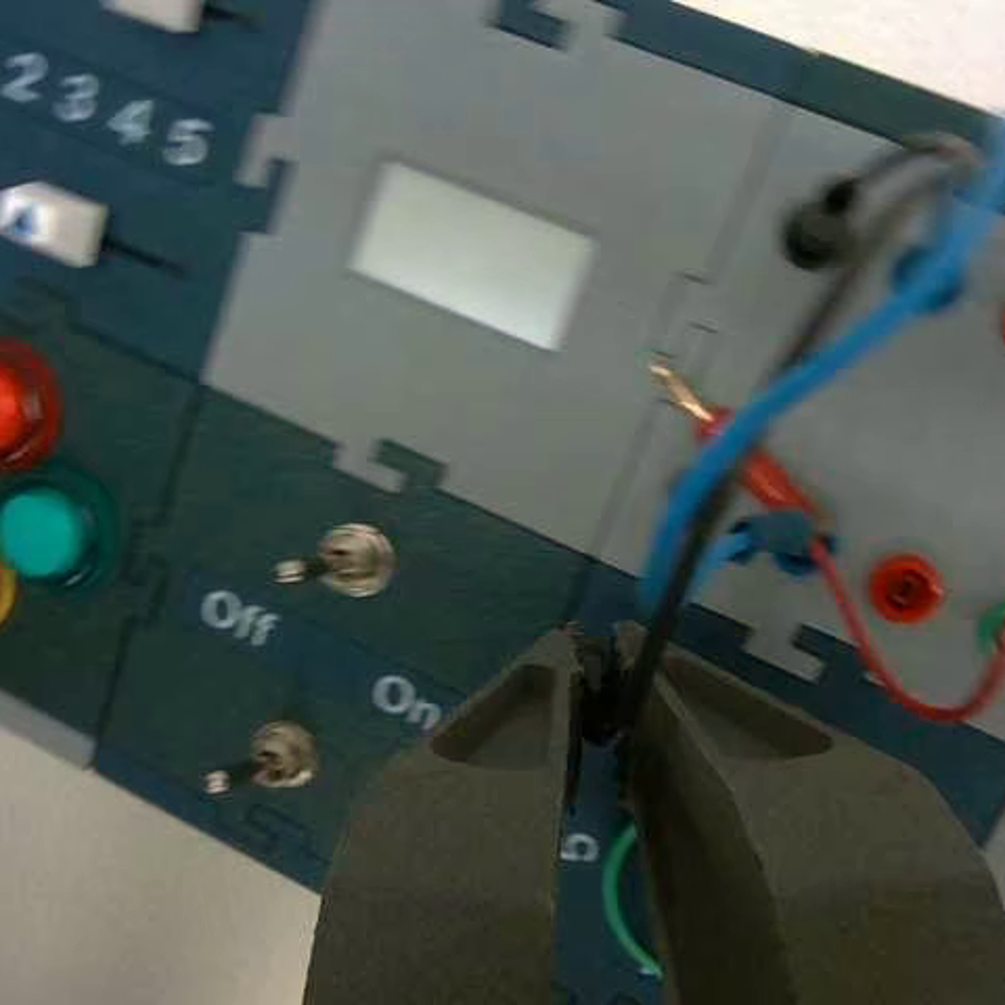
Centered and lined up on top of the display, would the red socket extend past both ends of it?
no

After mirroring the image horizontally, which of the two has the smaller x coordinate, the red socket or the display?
the red socket

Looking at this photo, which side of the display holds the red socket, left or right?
right

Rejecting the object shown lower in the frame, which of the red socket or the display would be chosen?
the display

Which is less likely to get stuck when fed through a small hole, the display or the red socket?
the red socket

